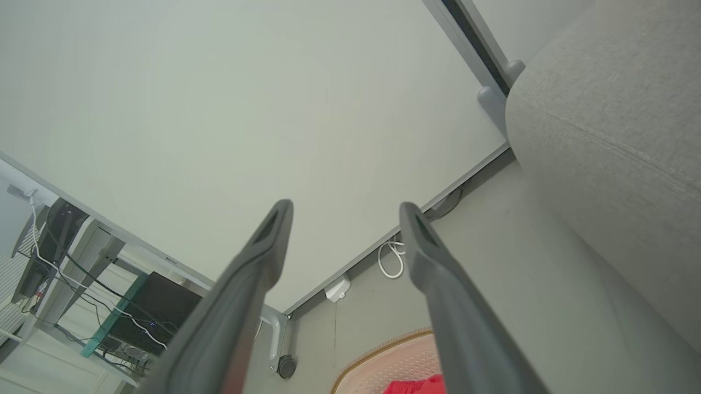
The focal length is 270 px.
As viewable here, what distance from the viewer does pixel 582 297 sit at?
0.435m

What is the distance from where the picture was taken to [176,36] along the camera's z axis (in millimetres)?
535

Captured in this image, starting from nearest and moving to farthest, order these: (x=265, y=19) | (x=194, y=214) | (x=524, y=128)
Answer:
(x=524, y=128) < (x=265, y=19) < (x=194, y=214)

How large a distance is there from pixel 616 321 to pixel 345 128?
0.606 m

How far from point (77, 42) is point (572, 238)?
1.081m

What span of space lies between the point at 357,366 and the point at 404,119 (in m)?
0.540

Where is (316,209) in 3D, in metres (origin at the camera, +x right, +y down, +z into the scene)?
(-0.090, 0.041, 0.759)

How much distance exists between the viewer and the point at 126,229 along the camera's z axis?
760 millimetres

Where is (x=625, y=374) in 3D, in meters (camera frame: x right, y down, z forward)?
(0.382, 0.250, 0.341)

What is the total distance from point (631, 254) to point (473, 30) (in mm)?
525

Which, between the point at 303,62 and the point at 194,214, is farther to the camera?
the point at 194,214

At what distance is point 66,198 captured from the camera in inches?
27.84

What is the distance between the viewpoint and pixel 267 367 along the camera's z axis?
97.0cm

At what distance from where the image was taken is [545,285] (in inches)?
19.35

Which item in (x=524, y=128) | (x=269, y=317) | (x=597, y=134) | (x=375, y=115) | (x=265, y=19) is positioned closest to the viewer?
(x=597, y=134)

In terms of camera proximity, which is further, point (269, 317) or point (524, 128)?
point (269, 317)

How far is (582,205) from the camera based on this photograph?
282mm

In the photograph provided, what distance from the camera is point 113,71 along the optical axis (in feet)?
1.835

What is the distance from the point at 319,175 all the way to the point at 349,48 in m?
0.305

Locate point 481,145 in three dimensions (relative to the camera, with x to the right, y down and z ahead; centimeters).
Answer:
(34.3, -12.8, 69.2)

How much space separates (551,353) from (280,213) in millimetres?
542

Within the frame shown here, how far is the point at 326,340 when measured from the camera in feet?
2.742

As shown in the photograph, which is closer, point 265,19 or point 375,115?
point 265,19
